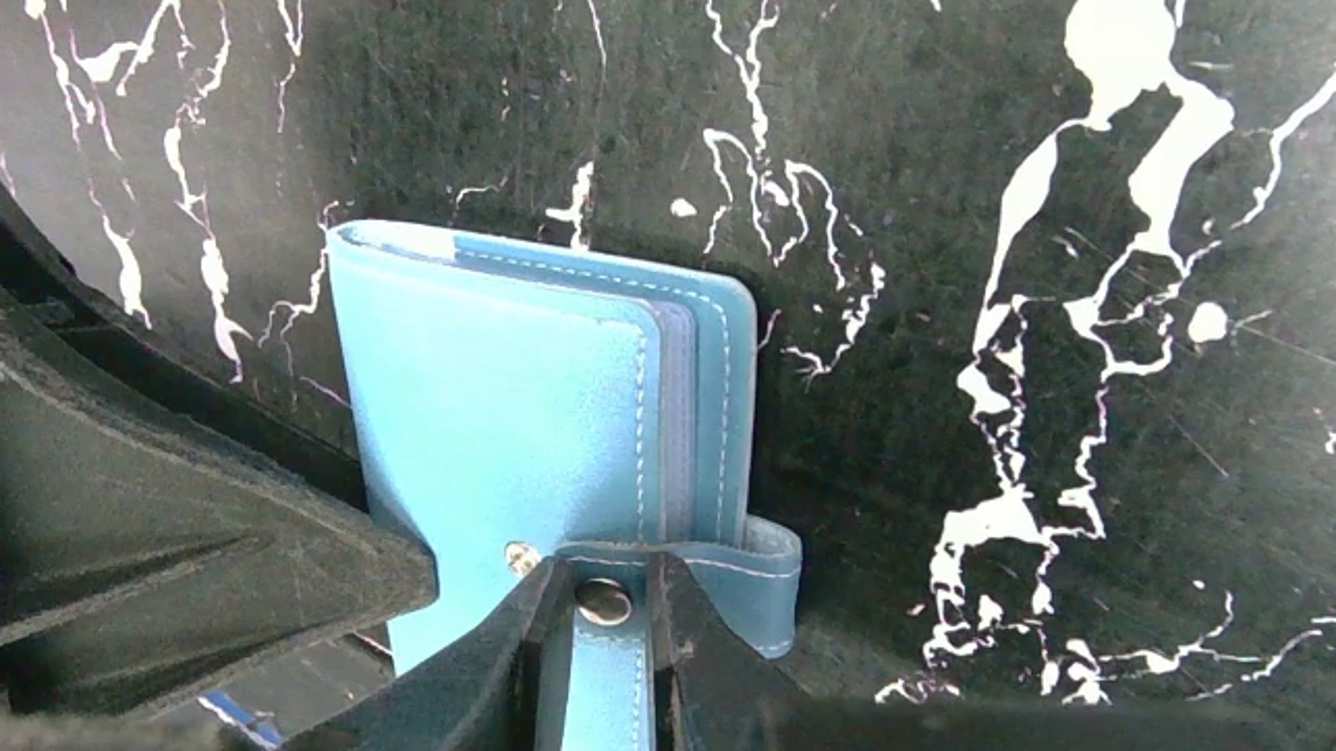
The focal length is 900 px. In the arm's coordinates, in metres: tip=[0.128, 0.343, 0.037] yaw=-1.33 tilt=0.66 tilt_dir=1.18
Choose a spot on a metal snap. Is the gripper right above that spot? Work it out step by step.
Metal snap: pixel (602, 600)
Going straight down, the gripper lands at: (611, 569)
Offset right in the picture ≈ -0.002 m
Offset up in the picture ≈ -0.007 m
Picture right, in the arm's axes = (cos(yaw), sin(yaw)) = (cos(-1.33), sin(-1.33)) = (0.238, -0.971)
Picture up, in the arm's axes = (-sin(yaw), cos(yaw)) = (0.971, 0.238)
Move = offset right * picture right + offset up * picture up = -0.002 * (0.238, -0.971) + (-0.007) * (0.971, 0.238) = (-0.007, 0.000) m
Goal = tip + move = (0.128, 0.343) + (-0.007, 0.000) = (0.121, 0.343) m
Distance to move = sqrt((-0.007)^2 + 0.000^2) = 0.007 m
Lined up (within 0.02 m)? 0.007 < 0.02, so yes
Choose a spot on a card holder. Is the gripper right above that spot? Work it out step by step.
Card holder: pixel (548, 366)
Going straight down, the gripper lands at: (611, 569)
Offset right in the picture ≈ -0.012 m
Offset up in the picture ≈ 0.033 m
Picture right, in the arm's axes = (cos(yaw), sin(yaw)) = (cos(-1.33), sin(-1.33)) = (0.238, -0.971)
Picture up, in the arm's axes = (-sin(yaw), cos(yaw)) = (0.971, 0.238)
Move = offset right * picture right + offset up * picture up = -0.012 * (0.238, -0.971) + 0.033 * (0.971, 0.238) = (0.029, 0.020) m
Goal = tip + move = (0.128, 0.343) + (0.029, 0.020) = (0.157, 0.363) m
Distance to move = sqrt(0.029^2 + 0.020^2) = 0.035 m
Lined up (within 0.02 m)? 0.035 >= 0.02, so no
